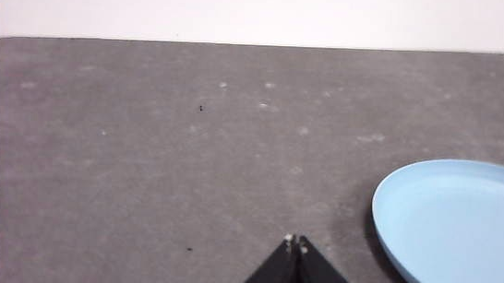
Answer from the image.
Question: how much further does the gripper need to advance to be level with the plate at pixel (x=483, y=242)
[mm] Format: JSON
Answer: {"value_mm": 184}

Question: quick check: the plate at pixel (x=483, y=242) left or right of the tool tip
Format: JSON
Answer: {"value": "right"}

